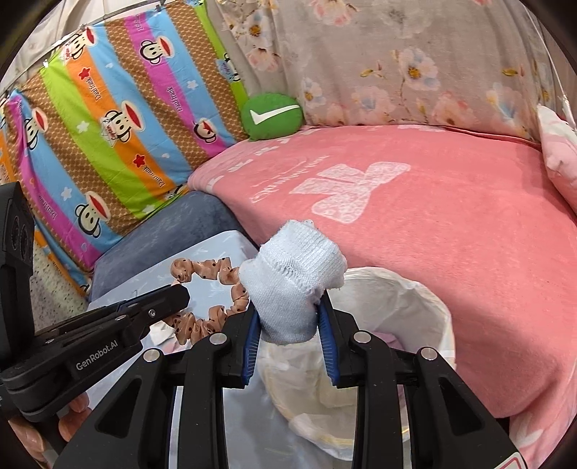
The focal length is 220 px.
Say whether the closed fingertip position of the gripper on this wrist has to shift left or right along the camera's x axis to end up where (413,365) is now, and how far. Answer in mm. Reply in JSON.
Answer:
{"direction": "right", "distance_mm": 45}

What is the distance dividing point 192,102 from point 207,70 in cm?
21.6

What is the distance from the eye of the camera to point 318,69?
791mm

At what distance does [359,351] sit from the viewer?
0.235 feet

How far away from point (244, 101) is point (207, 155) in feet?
1.34

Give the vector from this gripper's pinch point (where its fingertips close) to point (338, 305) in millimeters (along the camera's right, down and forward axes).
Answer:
(81, 70, 233)

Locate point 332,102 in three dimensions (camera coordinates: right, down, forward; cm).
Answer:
(20.5, -67.5, 91.3)

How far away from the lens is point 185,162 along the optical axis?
1019 millimetres

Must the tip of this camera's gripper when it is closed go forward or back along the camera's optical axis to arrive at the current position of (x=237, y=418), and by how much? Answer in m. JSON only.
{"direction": "forward", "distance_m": 0.082}

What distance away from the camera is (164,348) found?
0.32m

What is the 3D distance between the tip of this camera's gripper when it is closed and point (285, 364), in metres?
0.17

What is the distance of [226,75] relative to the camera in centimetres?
96.1

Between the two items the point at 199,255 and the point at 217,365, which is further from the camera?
the point at 199,255

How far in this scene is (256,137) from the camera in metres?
1.18

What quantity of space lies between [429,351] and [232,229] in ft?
2.89

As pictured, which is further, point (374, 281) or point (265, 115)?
point (265, 115)

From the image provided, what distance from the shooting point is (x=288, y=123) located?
3.613 feet

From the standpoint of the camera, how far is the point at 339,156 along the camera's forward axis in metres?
0.64

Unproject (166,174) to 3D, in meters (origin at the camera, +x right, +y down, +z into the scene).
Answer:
(-0.624, -0.347, 0.971)

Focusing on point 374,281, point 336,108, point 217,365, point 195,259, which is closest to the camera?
point 217,365

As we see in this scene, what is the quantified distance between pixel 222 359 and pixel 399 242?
1.016ft

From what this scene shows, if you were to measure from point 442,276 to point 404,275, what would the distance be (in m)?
0.06

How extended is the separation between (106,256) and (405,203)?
46.90 inches

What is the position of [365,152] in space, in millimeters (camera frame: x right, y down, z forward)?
(224, -269, 601)

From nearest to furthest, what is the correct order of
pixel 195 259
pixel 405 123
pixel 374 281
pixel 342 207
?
1. pixel 374 281
2. pixel 342 207
3. pixel 195 259
4. pixel 405 123

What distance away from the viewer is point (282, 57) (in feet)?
2.79

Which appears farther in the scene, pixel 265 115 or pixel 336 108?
pixel 265 115
